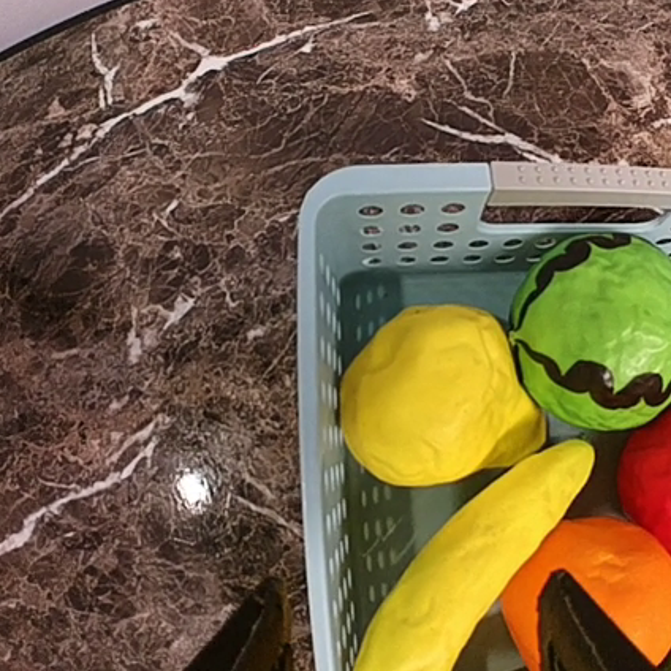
Q: Sweeping a ruler's edge top-to-bottom across the picture, which object does it meet first, the striped green melon or the glossy round orange at (613,556)? Answer in JSON.
A: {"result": "the striped green melon"}
Q: If the photo were flipped horizontally, which side would the striped green melon be on, right or left? Answer in JSON.
A: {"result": "left"}
Q: To tow the striped green melon closer to the centre of the photo, which side of it should the rope be tied to, left or right? Answer in JSON.
A: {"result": "left"}
